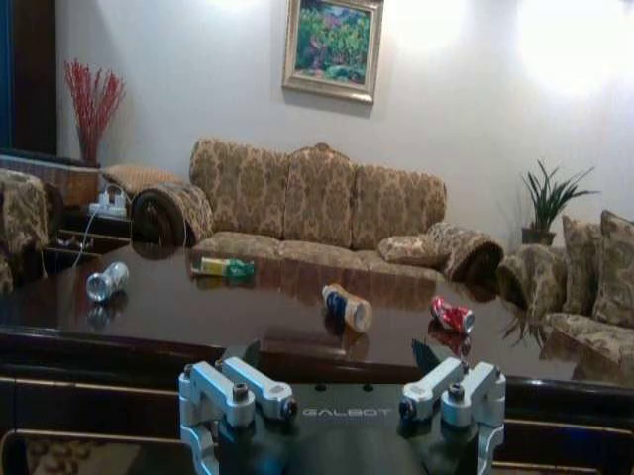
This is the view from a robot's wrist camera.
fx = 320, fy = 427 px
Does the bottle seen at [349, 307] have a width larger than 40 millimetres?
=> yes
What's the z-distance of the bottle seen at [349, 307] from the camera?
=> about 891 millimetres
